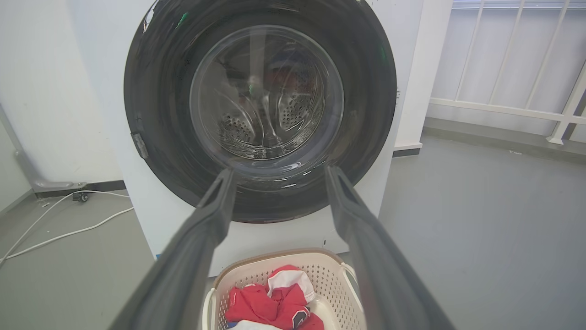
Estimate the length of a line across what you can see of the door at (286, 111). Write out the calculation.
True size: about 48.6 cm
Edges: (126, 111), (393, 111)
Size in pixels = 393 - 126 = 267 px
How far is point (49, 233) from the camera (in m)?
0.796
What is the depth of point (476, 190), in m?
1.013
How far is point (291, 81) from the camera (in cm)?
46.1
